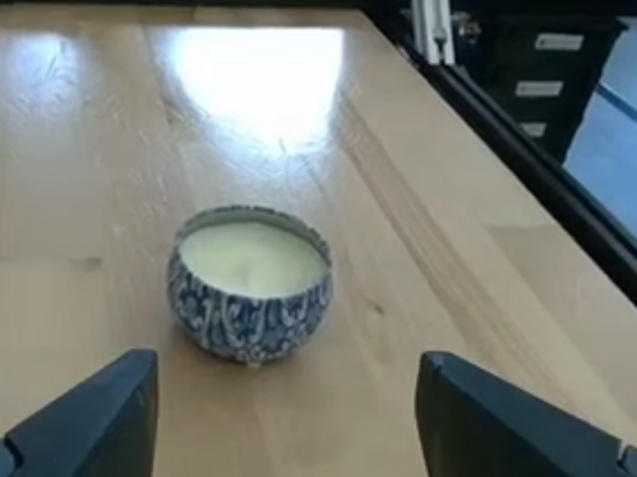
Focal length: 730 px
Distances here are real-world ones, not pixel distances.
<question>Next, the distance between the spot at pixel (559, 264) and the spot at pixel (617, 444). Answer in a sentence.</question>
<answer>The distance of the spot at pixel (559, 264) from the spot at pixel (617, 444) is about 11.7 inches.</answer>
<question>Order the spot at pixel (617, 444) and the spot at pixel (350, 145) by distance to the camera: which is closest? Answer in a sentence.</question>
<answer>Between the spot at pixel (617, 444) and the spot at pixel (350, 145), the lens is nearest to the spot at pixel (617, 444).</answer>
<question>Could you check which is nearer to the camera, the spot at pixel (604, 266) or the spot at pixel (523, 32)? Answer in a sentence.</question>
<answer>Looking at the spot at pixel (604, 266) and the spot at pixel (523, 32), what sits nearer the lens is the spot at pixel (604, 266).</answer>
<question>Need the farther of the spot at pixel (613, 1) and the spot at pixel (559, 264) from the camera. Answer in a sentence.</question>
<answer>Of the pair the spot at pixel (613, 1) and the spot at pixel (559, 264), the one farther out is the spot at pixel (613, 1).</answer>
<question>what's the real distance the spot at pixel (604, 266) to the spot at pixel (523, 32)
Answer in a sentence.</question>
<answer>The distance from the spot at pixel (604, 266) to the spot at pixel (523, 32) is 13.8 inches.</answer>
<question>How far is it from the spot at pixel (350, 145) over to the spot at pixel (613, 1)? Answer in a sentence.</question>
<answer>Going straight from the spot at pixel (350, 145) to the spot at pixel (613, 1) covers 14.9 inches.</answer>
